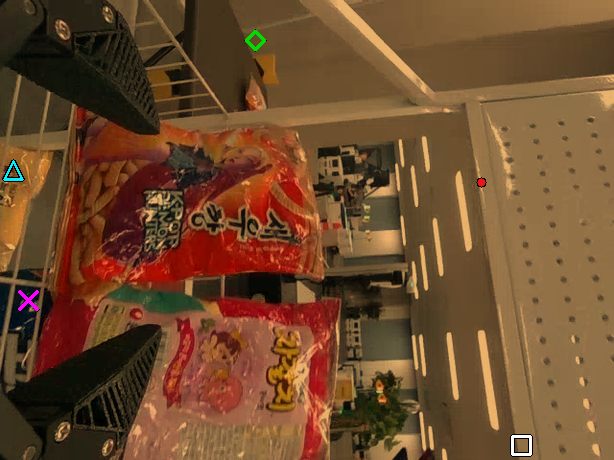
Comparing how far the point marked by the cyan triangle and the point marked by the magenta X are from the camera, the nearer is the point marked by the magenta X.
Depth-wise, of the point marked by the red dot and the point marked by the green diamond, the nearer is the point marked by the red dot.
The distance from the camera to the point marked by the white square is 11.0 inches.
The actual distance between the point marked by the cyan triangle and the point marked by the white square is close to 21.5 inches.
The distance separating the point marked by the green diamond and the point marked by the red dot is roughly 66.8 inches.
